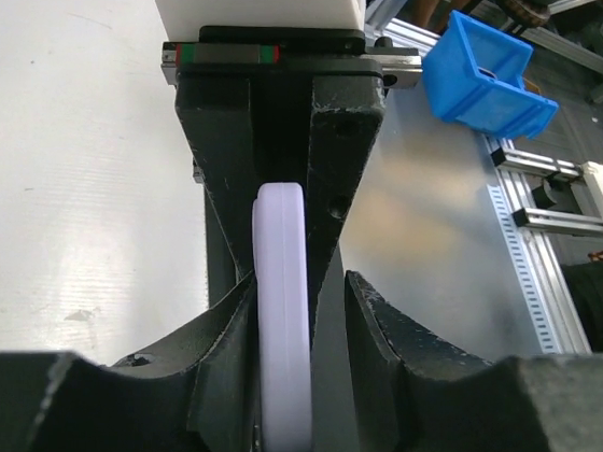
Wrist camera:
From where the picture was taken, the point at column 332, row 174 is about 0.144 metres away.
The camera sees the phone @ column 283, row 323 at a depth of 0.106 metres.
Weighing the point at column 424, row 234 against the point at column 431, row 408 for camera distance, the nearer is the point at column 431, row 408.
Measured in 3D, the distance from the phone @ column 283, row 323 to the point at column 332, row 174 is 0.058 metres.
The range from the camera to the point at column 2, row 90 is 0.427 metres.
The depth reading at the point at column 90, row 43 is 0.499 metres.
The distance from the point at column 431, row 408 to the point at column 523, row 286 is 0.724 metres.
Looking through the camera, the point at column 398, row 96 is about 0.740 metres away.
